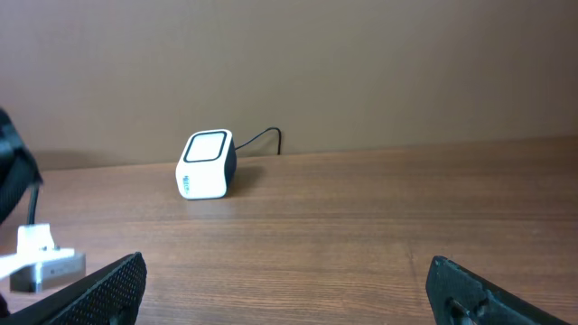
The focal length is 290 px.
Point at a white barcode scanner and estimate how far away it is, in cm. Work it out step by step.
Position in the image: (208, 162)
Edge pixels: (177, 164), (236, 164)
Span in pixels = 236 - 177 = 59 px
Actual span ≈ 10.3 cm
Depth = focal length · actual span / span in pixels = 290 · 10.3 / 59 = 50.6 cm
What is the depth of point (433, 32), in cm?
50.4
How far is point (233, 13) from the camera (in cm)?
53.7
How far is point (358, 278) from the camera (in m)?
0.316
